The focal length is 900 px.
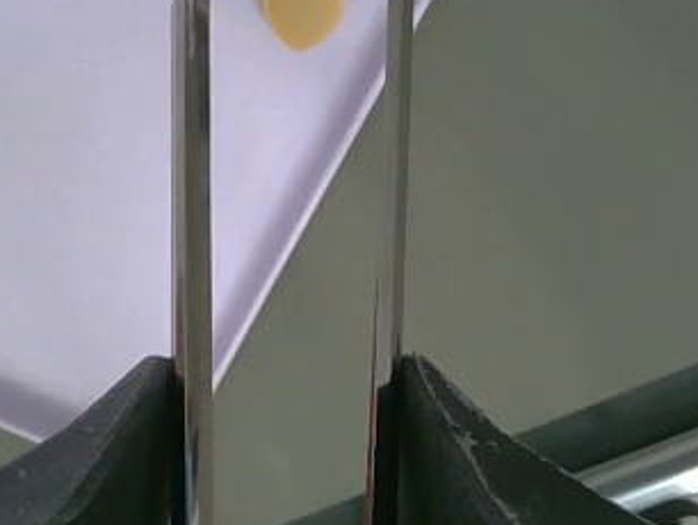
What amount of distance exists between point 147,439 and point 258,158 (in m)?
0.167

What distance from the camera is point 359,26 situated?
0.254 meters

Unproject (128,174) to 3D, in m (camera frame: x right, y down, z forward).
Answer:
(-0.067, -0.027, 0.269)

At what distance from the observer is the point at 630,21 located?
0.849 ft

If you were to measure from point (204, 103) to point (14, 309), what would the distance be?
0.308ft

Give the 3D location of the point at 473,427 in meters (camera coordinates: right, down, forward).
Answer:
(0.015, 0.020, 0.110)

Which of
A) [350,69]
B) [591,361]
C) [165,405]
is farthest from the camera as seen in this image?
[591,361]

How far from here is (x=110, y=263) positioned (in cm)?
28.1

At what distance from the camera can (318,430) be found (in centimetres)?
31.1

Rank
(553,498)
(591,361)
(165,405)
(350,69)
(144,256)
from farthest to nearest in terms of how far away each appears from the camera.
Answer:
(591,361) > (144,256) > (350,69) > (165,405) > (553,498)

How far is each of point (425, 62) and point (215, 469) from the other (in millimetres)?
159

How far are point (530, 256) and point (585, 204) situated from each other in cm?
2.4

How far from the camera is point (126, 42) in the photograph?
9.96 inches

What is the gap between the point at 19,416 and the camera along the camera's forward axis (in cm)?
30.0

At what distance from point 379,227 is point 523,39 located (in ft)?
0.229

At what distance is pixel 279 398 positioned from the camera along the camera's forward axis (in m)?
0.306

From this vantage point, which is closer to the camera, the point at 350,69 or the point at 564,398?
the point at 350,69

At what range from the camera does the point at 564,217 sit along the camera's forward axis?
0.928ft

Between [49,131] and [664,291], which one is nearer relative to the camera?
[49,131]

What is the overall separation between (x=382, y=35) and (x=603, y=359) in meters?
0.132

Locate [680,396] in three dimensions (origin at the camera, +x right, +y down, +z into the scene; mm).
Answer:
(115, 46, 316)

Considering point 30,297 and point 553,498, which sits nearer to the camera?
point 553,498

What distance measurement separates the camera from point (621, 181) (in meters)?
0.279
